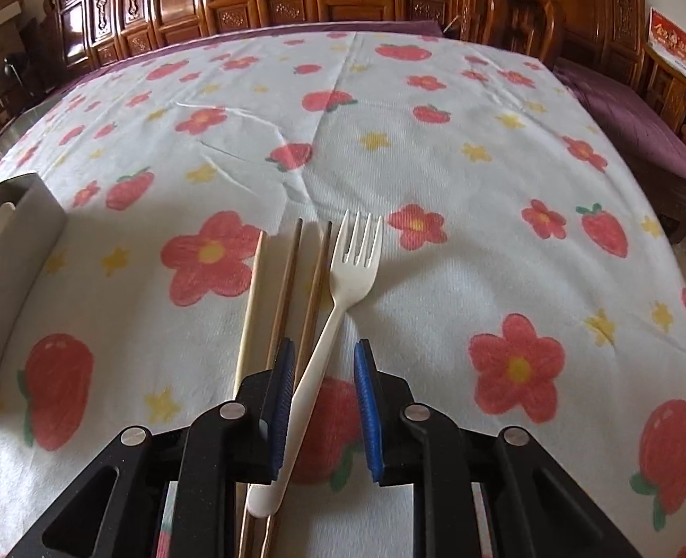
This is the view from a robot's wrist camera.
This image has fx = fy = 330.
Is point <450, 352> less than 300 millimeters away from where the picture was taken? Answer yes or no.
Yes
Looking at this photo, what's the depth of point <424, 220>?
190 millimeters
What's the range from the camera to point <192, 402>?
134 millimeters
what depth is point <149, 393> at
136 millimeters
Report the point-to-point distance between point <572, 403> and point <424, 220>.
135 millimeters
